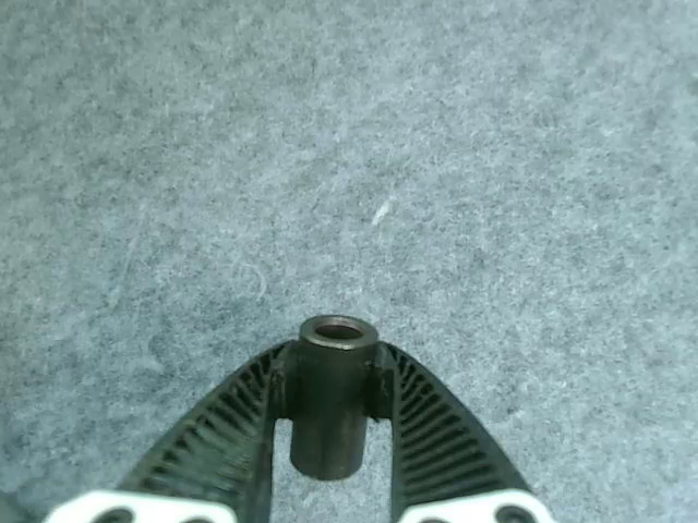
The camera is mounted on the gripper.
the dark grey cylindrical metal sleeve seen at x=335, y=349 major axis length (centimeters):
3.9
